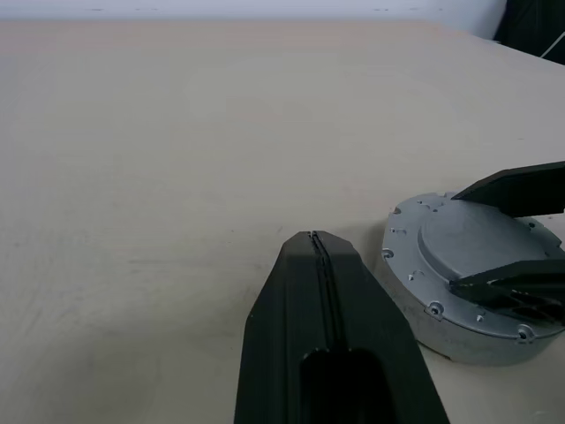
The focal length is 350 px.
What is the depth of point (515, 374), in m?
0.165
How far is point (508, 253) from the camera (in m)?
0.172
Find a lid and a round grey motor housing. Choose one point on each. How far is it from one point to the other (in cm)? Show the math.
Lid: pixel (471, 243), depth ≈ 17.6 cm
Round grey motor housing: pixel (413, 295), depth ≈ 16.0 cm
Difference in the image plane ≈ 4.2 cm
Depth difference = 17.6 - 16.0 = 1.6 cm
Total distance = √(difference in the image plane² + depth difference²) = √(4.2² + 1.6²) = 4.5 cm
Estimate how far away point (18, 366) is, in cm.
15.1
